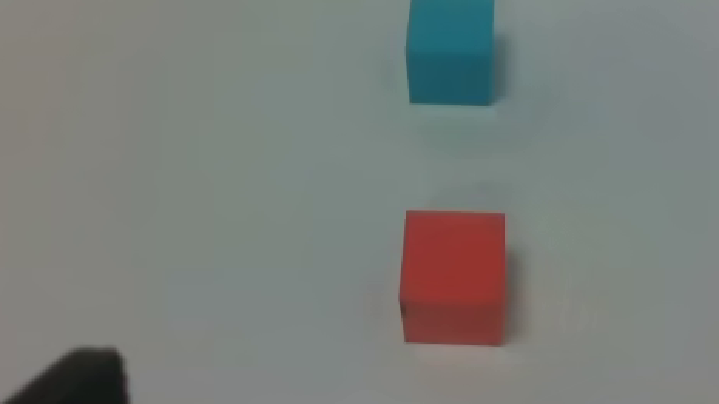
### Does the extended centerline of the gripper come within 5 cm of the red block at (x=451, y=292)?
No.

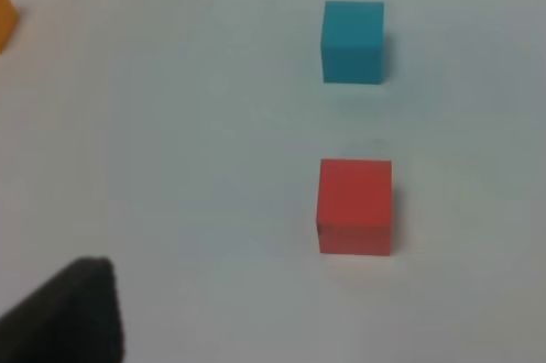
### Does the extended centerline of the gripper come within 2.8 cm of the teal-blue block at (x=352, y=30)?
No.

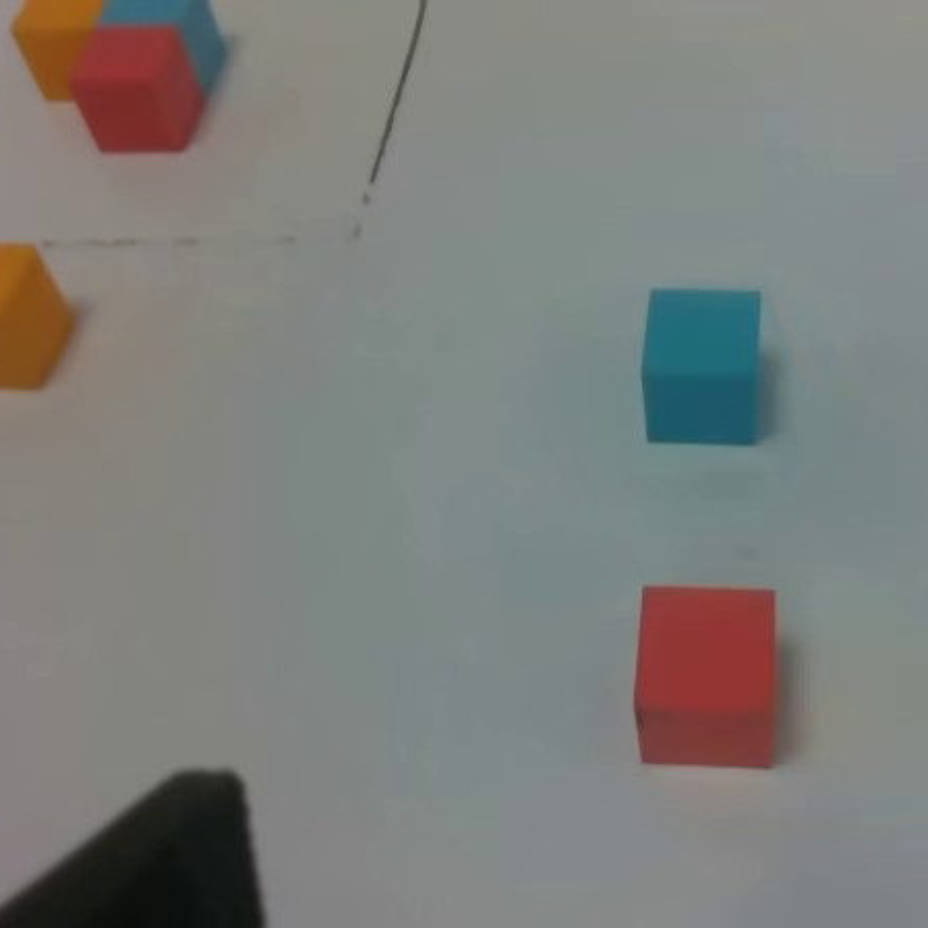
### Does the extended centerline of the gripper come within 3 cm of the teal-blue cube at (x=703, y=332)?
No.

